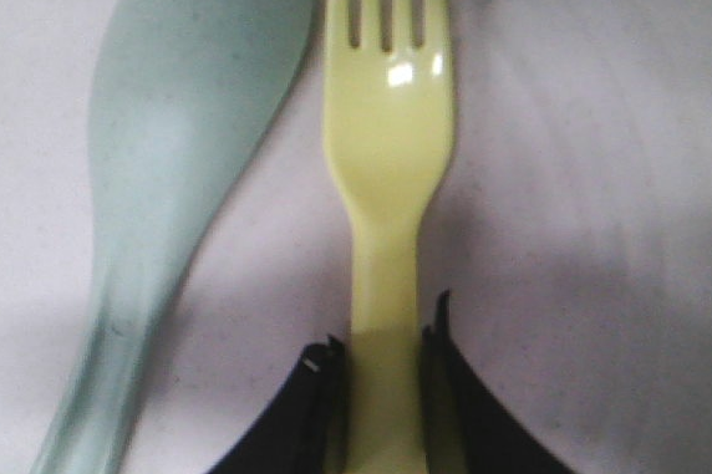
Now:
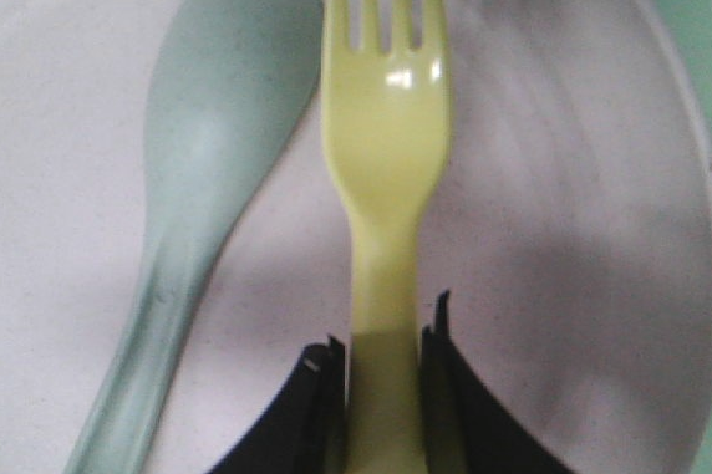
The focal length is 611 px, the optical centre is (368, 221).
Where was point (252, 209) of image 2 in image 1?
[224, 219]
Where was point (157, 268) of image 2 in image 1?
[108, 293]
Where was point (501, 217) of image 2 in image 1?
[529, 223]
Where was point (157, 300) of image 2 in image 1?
[111, 332]
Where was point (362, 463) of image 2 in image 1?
moved
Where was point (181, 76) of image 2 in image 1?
[128, 55]
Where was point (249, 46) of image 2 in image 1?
[212, 16]
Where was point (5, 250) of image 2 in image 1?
out of view
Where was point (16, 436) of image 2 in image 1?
out of view
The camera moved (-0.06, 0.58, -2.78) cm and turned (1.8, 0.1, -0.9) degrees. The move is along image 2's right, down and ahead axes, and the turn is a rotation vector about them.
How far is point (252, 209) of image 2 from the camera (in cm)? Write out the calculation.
In image 1: (224, 219)
Lens distortion: small
With the camera's turn undone = (224, 219) rotated by (-1.8, -0.1, 0.9) degrees = (223, 236)
Shift in x = 223 - 252 = -29 px
Pixels from centre = 223 - 368 = -145 px
Depth = (focal length * move right - pixels from centre * move ahead) / shift = (611 * (-0.06) - (-145) * (-2.78)) / (-29) = (-36.66 - 403.1) / (-29) = -439.76 / (-29) = 15.2 cm
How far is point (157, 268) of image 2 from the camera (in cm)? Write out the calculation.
In image 1: (108, 293)
Lens distortion: small
With the camera's turn undone = (108, 293) rotated by (-1.8, -0.1, 0.9) degrees = (104, 308)
Shift in x = 104 - 157 = -53 px
Pixels from centre = 104 - 368 = -264 px
Depth = (focal length * move right - pixels from centre * move ahead) / shift = (611 * (-0.06) - (-264) * (-2.78)) / (-53) = (-36.66 - 733.92) / (-53) = -770.58 / (-53) = 14.5 cm
